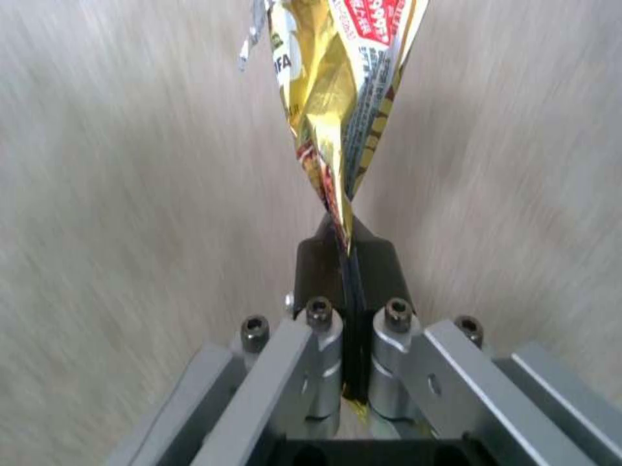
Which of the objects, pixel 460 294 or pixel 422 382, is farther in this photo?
pixel 460 294

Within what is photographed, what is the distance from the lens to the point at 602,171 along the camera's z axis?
18.4 centimetres

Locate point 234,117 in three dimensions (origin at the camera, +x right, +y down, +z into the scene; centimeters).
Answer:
(-5.2, -5.9, 21.2)

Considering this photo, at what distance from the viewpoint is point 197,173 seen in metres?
0.21

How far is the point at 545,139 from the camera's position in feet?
0.61

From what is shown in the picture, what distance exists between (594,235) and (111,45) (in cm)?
33.7

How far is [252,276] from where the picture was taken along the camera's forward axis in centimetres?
19.1

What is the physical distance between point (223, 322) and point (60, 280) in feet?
0.36

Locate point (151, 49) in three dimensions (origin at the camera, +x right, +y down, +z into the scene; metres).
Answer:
(-0.118, -0.102, 0.231)

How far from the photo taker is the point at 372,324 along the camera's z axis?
0.323ft

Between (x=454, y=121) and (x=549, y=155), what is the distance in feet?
0.19

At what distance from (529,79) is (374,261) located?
14.7 cm

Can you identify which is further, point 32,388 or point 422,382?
point 32,388

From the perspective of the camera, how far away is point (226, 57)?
22.1cm

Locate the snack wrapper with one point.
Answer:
(336, 83)

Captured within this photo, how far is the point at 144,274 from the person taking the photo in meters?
0.20

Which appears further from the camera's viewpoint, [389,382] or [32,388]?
[32,388]

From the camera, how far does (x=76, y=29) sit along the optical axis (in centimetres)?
24.5
